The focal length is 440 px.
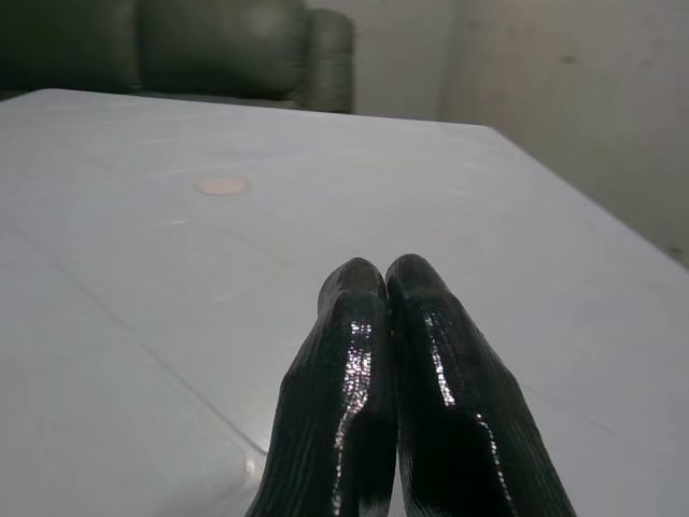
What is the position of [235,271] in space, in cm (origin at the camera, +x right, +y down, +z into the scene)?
(-6.8, 1.2, 27.2)

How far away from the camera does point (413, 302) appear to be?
0.075 m

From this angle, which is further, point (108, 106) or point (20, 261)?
point (108, 106)

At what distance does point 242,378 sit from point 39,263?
0.527 feet

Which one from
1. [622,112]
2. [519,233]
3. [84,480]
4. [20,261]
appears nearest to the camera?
[84,480]

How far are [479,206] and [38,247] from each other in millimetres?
350

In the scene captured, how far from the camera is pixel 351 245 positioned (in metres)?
0.317

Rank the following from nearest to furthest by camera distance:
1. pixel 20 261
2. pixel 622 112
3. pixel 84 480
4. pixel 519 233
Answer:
pixel 84 480 → pixel 20 261 → pixel 519 233 → pixel 622 112

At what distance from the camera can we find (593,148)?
78.4cm

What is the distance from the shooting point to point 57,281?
0.809 ft

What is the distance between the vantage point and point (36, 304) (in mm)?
228

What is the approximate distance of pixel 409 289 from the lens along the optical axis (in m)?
0.080

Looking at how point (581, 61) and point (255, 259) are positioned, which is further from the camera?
point (581, 61)

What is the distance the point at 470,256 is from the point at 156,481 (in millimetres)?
240

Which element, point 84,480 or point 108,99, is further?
point 108,99

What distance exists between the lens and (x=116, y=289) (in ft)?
0.804

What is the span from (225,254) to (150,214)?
88 millimetres

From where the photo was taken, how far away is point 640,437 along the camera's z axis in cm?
18.3

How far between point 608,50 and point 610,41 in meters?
0.015

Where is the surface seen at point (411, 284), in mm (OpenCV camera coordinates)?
(12, 6, 82)

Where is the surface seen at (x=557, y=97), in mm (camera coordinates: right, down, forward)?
(403, -296, 834)

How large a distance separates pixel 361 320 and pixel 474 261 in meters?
0.258

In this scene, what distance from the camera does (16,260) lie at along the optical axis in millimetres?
263
